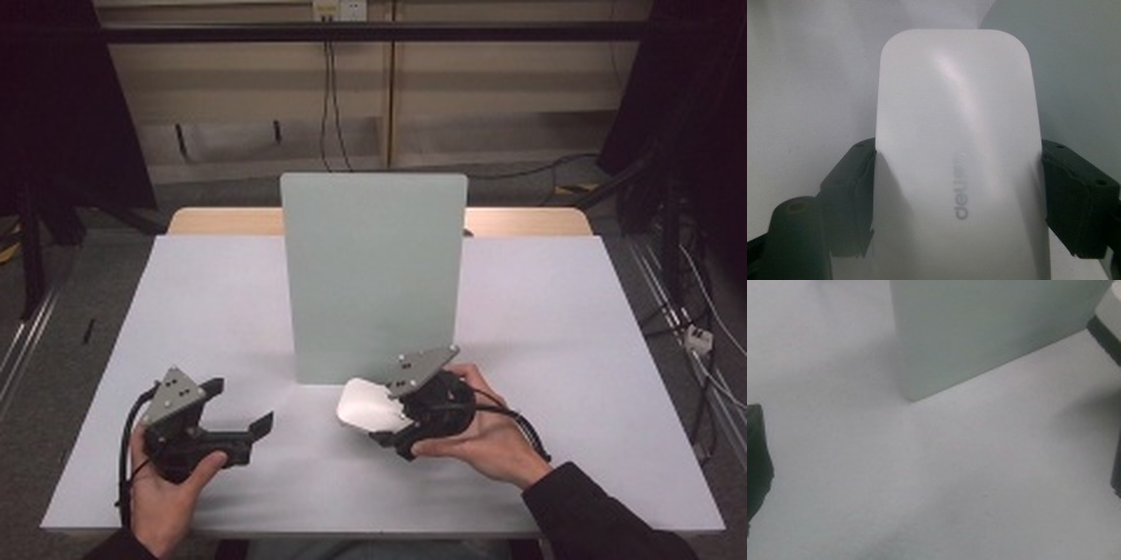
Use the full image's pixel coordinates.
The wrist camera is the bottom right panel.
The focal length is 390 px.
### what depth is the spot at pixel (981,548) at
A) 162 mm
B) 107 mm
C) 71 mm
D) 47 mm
A

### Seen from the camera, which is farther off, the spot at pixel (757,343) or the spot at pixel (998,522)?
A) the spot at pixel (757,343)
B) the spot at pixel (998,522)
A

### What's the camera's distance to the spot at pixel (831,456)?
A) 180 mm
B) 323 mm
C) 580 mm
A

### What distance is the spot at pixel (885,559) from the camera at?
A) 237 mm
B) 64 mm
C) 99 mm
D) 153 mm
D

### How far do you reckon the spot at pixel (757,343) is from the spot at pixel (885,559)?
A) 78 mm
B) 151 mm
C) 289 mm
B

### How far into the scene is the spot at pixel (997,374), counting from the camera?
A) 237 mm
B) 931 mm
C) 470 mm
A

